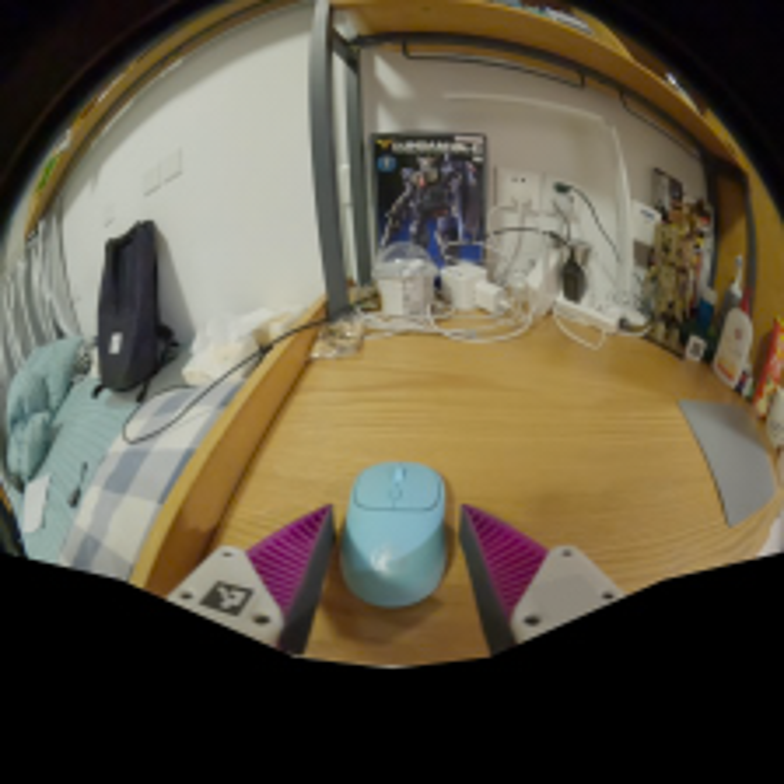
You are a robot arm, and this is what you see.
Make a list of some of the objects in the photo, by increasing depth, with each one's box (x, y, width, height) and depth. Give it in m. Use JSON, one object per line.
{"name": "Gundam model kit box", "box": [371, 133, 115, 133], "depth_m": 0.418}
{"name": "white power strip", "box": [553, 294, 67, 38], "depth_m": 0.432}
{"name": "white power adapter", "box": [476, 280, 28, 35], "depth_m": 0.437}
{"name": "white wall socket", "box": [542, 175, 42, 49], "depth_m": 0.443}
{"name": "white wall socket", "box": [497, 168, 45, 42], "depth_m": 0.447}
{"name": "white power adapter", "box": [441, 262, 45, 50], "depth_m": 0.453}

